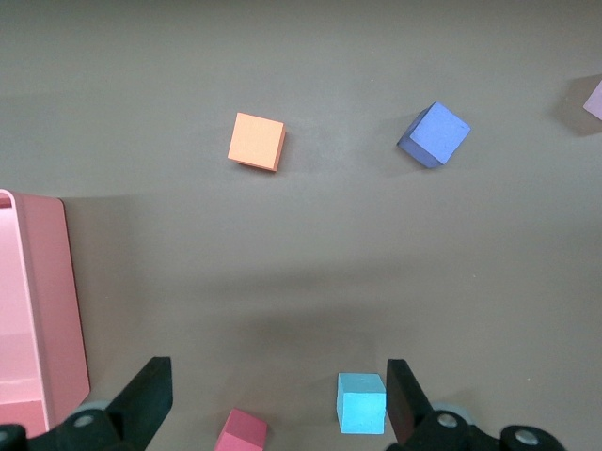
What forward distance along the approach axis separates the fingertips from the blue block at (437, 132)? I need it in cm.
31

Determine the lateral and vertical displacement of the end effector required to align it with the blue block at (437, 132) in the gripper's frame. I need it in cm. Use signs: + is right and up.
18, 16

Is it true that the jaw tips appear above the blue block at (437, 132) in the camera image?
no

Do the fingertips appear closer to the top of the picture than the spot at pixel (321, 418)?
yes

